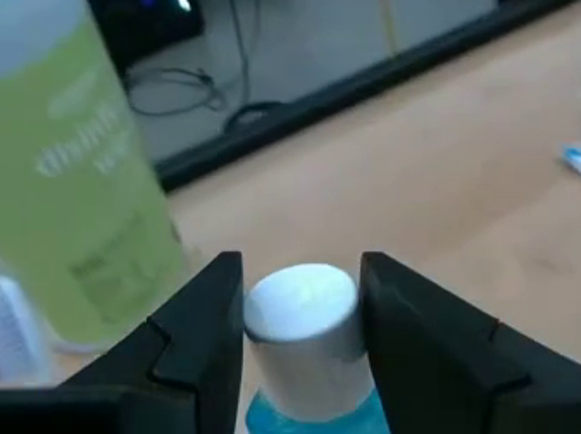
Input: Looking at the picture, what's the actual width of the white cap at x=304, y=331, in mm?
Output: 19 mm.
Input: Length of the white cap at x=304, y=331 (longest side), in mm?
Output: 29 mm.
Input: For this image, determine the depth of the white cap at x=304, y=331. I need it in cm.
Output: 9.6 cm.
